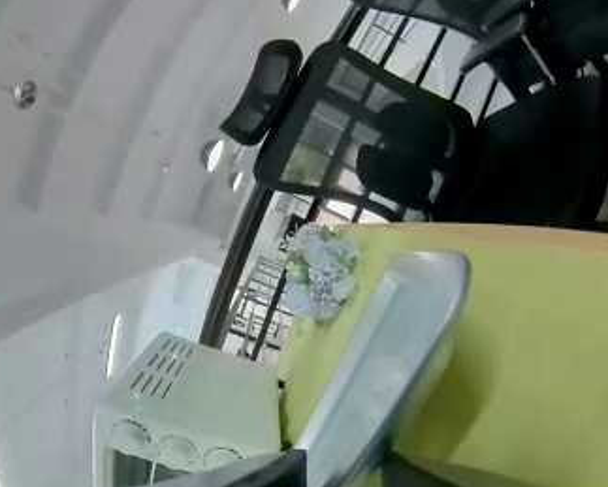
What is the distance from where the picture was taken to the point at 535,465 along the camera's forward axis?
71 millimetres

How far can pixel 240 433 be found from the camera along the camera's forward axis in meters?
0.326

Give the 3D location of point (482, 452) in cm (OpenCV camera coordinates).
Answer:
(8.7, 9.9, 9.8)

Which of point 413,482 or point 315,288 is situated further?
point 315,288

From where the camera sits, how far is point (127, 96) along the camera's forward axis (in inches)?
134.70

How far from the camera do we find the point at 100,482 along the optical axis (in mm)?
283

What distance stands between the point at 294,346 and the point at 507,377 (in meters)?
0.496

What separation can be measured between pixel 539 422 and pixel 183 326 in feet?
19.518

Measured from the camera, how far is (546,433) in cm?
7.6

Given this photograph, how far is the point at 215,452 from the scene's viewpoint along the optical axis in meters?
0.299

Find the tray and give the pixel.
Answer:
[388,343]

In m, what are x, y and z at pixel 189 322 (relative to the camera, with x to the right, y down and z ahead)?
(-2.264, 1.450, 5.294)

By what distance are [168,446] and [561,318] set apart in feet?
1.373

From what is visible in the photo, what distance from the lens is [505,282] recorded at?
0.469 feet

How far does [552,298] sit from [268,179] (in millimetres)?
831

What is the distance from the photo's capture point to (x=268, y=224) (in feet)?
1.941

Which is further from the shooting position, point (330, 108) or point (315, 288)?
point (330, 108)

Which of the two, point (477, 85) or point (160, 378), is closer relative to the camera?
point (160, 378)
